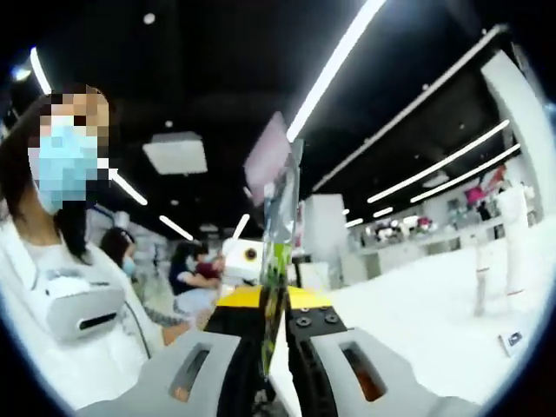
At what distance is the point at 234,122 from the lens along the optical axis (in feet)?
8.03

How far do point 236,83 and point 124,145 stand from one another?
7.669ft

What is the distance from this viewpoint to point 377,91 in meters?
1.94

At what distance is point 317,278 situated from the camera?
207.4 cm

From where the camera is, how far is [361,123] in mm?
2616

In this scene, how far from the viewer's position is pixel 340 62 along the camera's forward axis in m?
1.31

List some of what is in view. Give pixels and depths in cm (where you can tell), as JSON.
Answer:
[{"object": "thin glossy packet", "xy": [276, 187]}, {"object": "white tabletop", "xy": [418, 304], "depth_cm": 29.1}, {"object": "taller tube", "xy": [515, 239]}, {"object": "slim bottle", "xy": [480, 278]}]

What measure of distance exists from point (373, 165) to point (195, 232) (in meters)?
5.30

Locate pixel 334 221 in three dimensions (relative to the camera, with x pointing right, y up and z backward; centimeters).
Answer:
(146.8, -33.0, -453.9)

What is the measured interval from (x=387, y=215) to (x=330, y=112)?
13.561 ft

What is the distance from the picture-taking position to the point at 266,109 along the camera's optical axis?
230.3 cm

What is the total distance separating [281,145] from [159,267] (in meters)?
5.19

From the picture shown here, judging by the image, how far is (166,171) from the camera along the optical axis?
2891 millimetres

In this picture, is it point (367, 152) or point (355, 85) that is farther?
point (367, 152)

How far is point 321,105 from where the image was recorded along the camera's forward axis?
2.33 metres

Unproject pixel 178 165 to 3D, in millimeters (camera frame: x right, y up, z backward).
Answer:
(-1676, 732, -2791)

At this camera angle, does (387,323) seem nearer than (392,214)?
Yes
